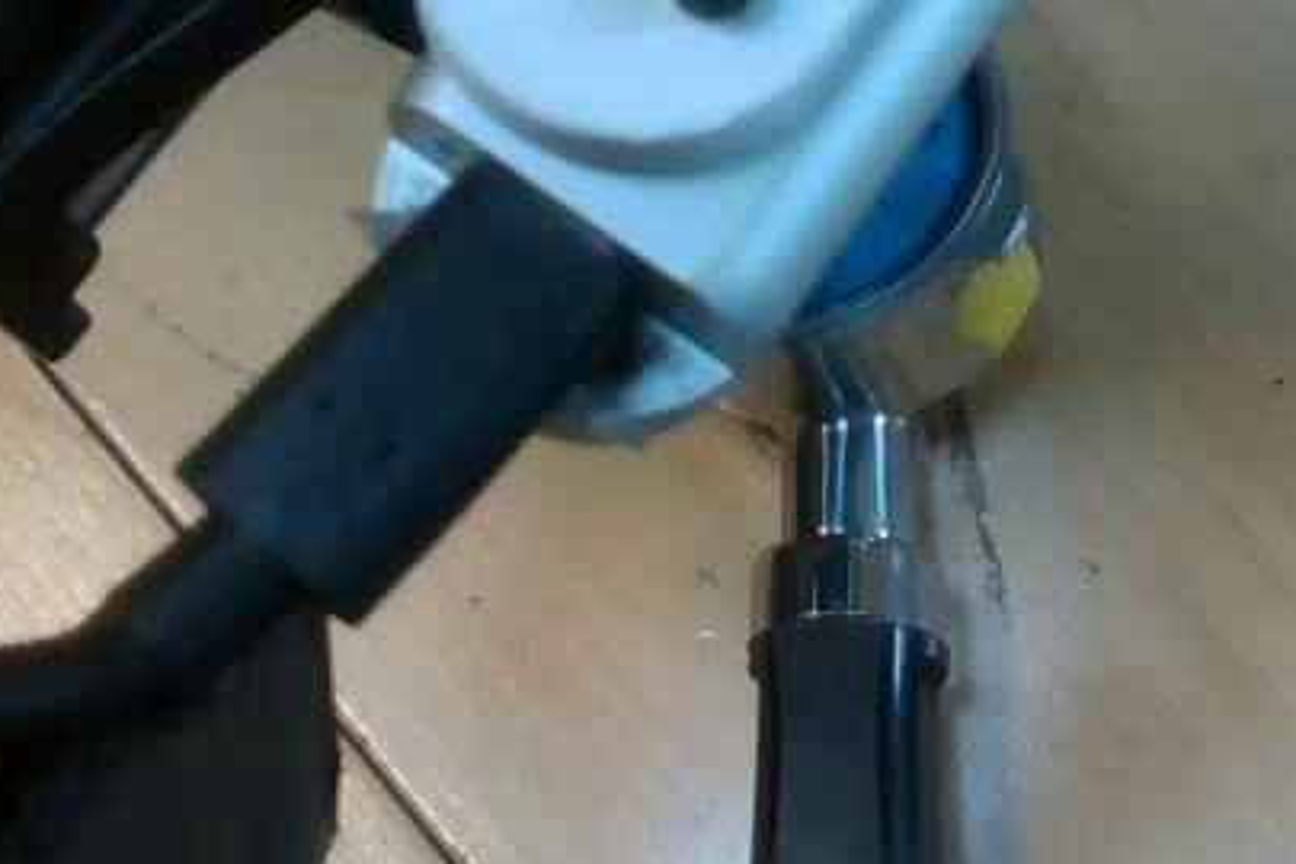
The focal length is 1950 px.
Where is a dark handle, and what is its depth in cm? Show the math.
Pixel: (849, 683)
Opposite edges: (758, 768), (937, 771)
Size in pixels = sqrt((937 - 758)^2 + (771 - 768)^2) = 179 px
Real size: about 2.2 cm
Depth = focal length * real size / size in pixels = 1950 * 2.2 / 179 = 24.0 cm
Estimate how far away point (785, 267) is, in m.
0.119
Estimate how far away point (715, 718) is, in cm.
26.3
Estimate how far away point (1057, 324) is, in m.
0.281
